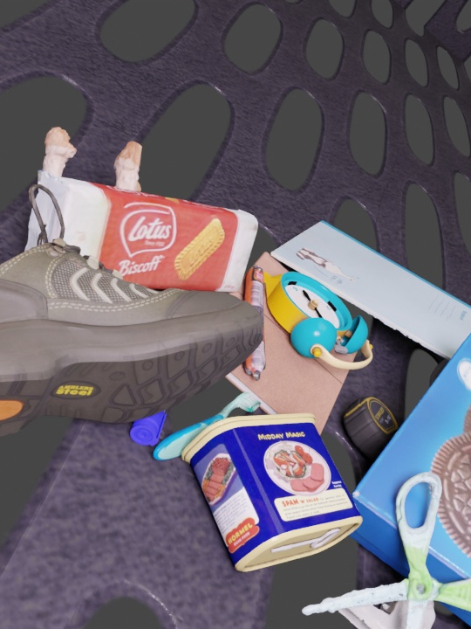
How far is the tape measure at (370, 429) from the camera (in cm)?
74.2
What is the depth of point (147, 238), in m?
0.636
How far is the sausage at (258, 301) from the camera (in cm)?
72.7
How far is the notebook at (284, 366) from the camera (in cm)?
76.9
